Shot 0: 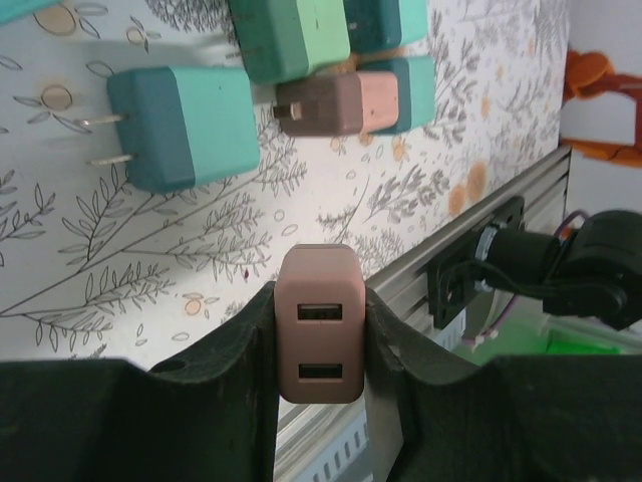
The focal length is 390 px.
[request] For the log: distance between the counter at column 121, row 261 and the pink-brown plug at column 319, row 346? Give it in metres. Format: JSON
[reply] {"result_m": 0.090}
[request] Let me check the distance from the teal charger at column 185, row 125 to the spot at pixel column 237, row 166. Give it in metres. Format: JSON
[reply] {"result_m": 0.026}
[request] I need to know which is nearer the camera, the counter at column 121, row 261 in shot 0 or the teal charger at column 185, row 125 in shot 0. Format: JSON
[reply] {"result": "teal charger"}
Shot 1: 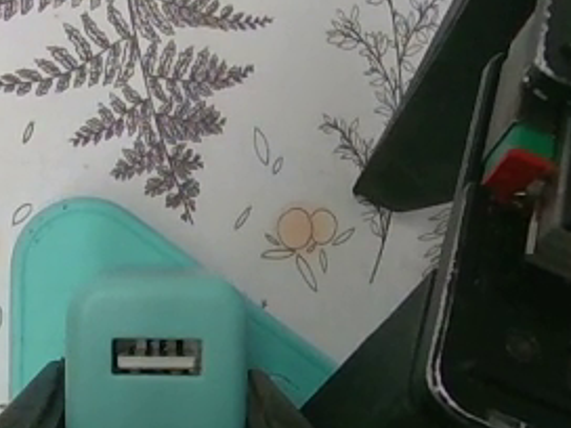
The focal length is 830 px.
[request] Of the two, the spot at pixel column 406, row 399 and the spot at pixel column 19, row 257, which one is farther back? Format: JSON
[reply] {"result": "spot at pixel column 19, row 257"}
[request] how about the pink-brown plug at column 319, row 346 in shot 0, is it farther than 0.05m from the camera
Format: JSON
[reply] {"result": true}
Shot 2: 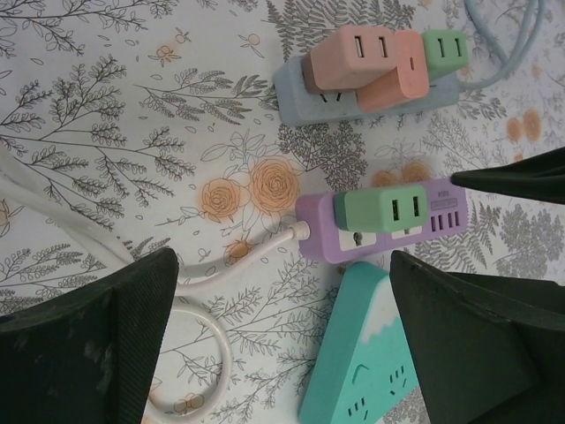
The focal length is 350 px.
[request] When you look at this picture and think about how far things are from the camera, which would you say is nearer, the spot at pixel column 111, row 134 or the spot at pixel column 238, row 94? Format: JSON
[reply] {"result": "spot at pixel column 111, row 134"}
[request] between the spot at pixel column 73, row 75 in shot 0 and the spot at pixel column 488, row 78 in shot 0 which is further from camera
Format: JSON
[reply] {"result": "spot at pixel column 488, row 78 in shot 0"}
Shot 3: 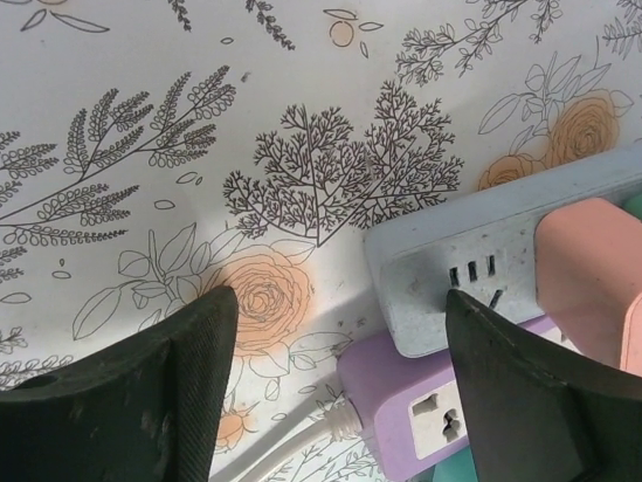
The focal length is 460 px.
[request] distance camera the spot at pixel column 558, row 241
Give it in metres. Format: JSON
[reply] {"result_m": 0.130}
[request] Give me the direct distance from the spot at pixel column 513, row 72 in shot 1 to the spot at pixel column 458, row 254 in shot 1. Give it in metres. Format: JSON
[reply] {"result_m": 0.028}
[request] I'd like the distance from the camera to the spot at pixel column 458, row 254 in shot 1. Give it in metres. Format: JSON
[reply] {"result_m": 0.097}
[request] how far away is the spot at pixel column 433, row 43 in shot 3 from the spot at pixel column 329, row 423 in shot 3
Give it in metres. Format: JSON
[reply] {"result_m": 0.143}
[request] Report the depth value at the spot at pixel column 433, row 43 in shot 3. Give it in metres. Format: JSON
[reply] {"result_m": 0.145}
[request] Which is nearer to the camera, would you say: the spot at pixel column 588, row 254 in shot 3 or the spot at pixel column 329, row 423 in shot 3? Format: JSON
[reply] {"result": "spot at pixel column 588, row 254 in shot 3"}
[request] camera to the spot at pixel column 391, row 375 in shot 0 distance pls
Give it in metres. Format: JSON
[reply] {"result_m": 0.081}
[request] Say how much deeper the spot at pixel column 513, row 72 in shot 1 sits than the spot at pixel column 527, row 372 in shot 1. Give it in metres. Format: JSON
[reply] {"result_m": 0.021}
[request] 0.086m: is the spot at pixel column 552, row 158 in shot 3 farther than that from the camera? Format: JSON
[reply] {"result": true}
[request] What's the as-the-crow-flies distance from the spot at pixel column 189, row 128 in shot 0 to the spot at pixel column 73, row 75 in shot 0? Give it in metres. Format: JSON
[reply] {"result_m": 0.042}
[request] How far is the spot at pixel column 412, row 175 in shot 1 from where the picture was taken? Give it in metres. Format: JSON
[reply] {"result_m": 0.203}
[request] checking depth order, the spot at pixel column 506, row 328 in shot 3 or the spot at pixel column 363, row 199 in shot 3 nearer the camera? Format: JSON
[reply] {"result": "spot at pixel column 506, row 328 in shot 3"}
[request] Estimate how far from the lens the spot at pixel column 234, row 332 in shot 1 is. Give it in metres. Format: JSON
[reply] {"result_m": 0.115}
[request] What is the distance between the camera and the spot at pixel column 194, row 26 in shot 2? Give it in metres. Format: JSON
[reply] {"result_m": 0.225}
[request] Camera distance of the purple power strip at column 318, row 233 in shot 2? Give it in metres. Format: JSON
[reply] {"result_m": 0.237}
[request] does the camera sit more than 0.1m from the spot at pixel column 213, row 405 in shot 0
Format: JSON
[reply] {"result": false}
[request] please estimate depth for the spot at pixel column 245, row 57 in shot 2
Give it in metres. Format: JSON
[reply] {"result_m": 0.242}
